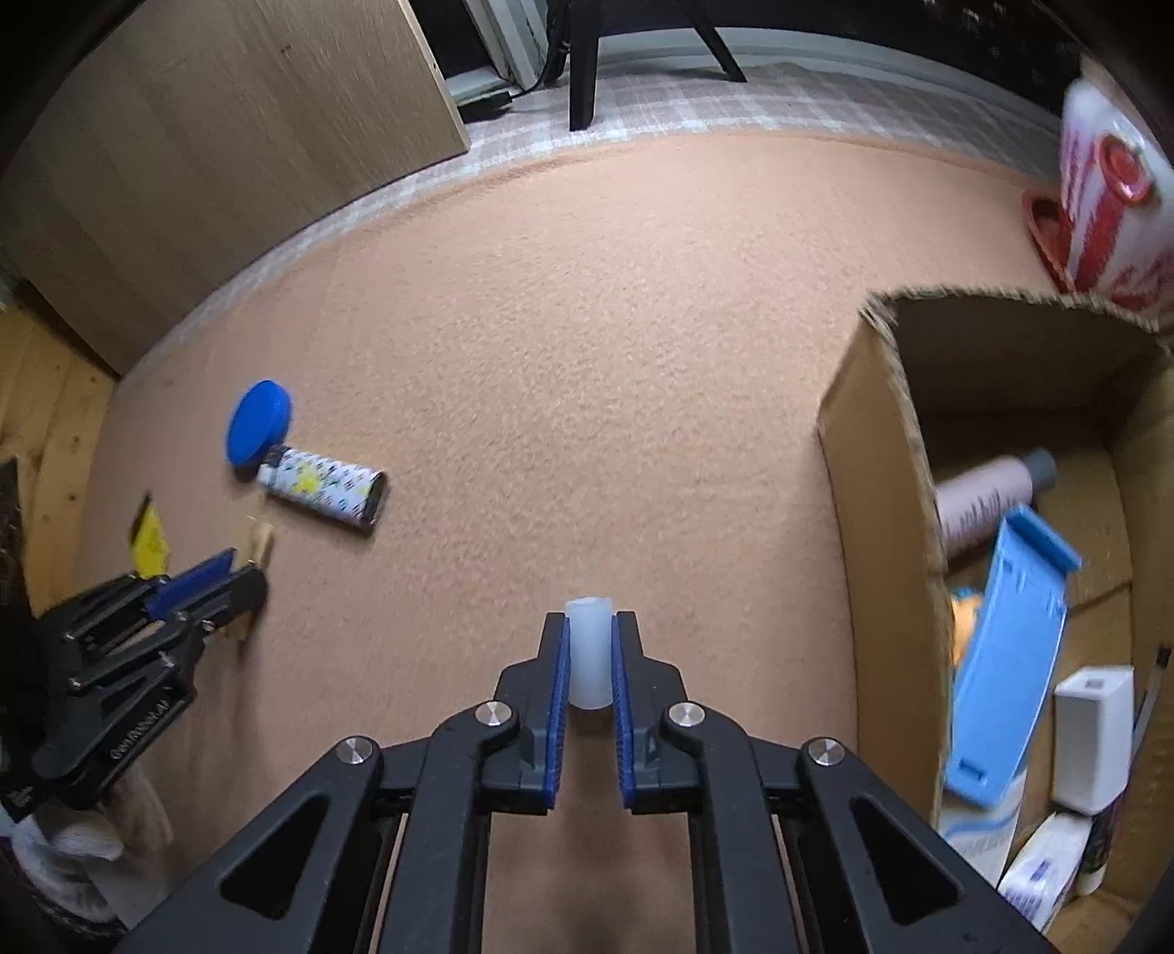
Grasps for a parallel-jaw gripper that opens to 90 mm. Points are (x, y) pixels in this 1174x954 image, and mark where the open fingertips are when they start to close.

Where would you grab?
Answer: [[303, 531], [336, 437]]

